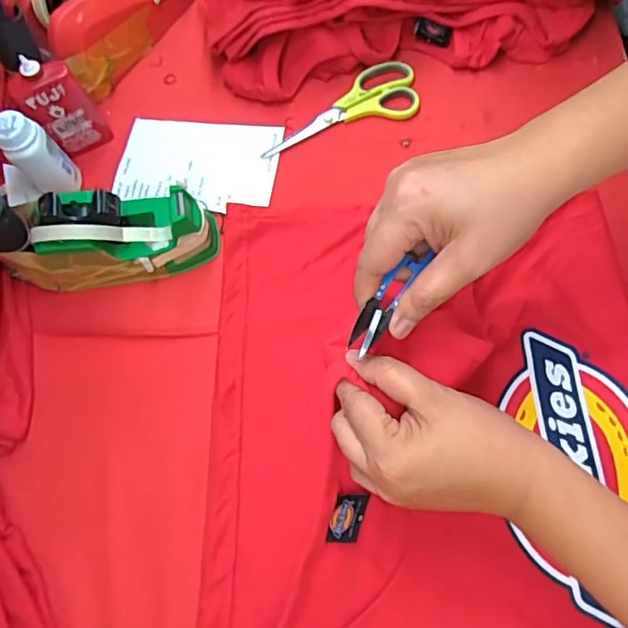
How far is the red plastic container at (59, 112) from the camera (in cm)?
54.7
